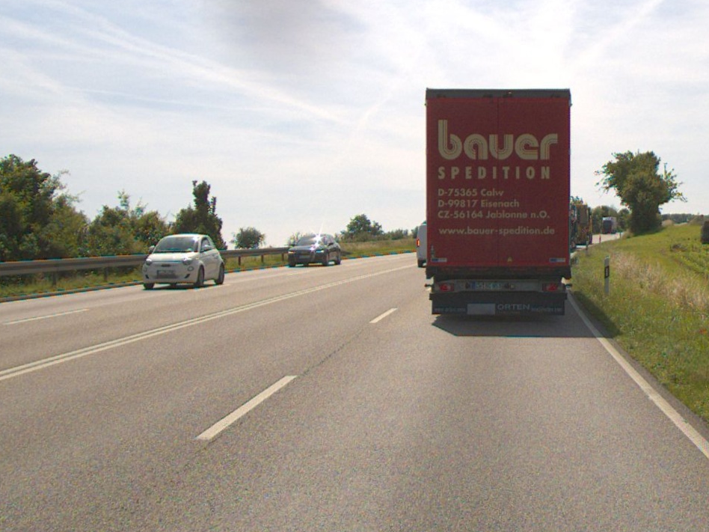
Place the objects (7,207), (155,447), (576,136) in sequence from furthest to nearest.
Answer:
(7,207)
(576,136)
(155,447)

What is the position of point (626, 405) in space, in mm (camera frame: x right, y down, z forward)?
(2450, 1208, 10742)

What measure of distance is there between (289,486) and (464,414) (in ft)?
10.4

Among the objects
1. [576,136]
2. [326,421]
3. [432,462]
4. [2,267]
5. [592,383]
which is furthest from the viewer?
[2,267]

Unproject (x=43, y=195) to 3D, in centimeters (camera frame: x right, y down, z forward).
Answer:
(-1019, -223, 4129)

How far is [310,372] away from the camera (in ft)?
44.6

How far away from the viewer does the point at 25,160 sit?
41.3 m

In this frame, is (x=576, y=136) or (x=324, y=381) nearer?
(x=324, y=381)

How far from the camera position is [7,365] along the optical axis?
1499 centimetres

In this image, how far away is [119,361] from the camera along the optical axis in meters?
15.1

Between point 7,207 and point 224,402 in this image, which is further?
point 7,207

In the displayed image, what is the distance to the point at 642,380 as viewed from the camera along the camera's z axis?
12.6 meters

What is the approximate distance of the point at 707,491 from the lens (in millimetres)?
7199

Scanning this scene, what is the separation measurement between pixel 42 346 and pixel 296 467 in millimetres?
10304

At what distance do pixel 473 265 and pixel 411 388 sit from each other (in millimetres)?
8838

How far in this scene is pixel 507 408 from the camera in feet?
35.2

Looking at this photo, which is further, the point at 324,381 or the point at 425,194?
the point at 425,194

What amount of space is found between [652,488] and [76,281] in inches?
1239

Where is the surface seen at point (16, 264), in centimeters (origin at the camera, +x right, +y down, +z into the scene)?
(-1000, -6, 3741)

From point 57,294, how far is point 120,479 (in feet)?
85.7

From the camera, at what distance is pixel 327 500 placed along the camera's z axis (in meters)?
7.16

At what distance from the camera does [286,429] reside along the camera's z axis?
9.64 m

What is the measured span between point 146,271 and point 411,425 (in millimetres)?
33218
